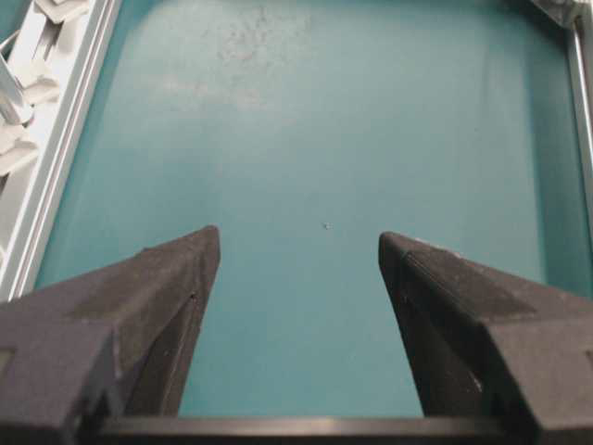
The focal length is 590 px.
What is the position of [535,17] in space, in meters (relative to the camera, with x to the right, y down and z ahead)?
(0.139, -0.112, 0.327)

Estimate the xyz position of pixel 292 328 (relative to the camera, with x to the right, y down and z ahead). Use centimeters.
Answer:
(0.3, 4.6, 24.6)

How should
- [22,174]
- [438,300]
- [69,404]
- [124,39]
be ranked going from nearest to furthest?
[69,404] < [438,300] < [22,174] < [124,39]

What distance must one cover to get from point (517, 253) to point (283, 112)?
0.128 m

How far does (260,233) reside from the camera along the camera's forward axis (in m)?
0.264

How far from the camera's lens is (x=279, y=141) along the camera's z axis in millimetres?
285

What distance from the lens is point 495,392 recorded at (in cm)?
8.9

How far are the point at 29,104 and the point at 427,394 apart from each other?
0.199 meters

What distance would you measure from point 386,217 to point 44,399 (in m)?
0.200

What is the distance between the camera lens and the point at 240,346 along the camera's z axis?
0.795 feet

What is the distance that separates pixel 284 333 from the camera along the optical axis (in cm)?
24.6

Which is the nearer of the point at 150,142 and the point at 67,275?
the point at 67,275

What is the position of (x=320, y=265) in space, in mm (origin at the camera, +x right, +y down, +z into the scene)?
(15, 21, 259)

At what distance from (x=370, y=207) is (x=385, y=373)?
75mm

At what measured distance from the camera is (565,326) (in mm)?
90

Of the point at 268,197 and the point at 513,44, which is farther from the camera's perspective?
the point at 513,44

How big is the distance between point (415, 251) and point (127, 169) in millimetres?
175

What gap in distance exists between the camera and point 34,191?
23.5cm

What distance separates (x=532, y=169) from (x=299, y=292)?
13.0 cm

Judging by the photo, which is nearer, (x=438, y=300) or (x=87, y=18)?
(x=438, y=300)

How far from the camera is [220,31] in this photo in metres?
0.311

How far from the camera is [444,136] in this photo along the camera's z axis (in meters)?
0.290

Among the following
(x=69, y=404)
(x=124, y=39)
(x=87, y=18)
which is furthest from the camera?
(x=124, y=39)
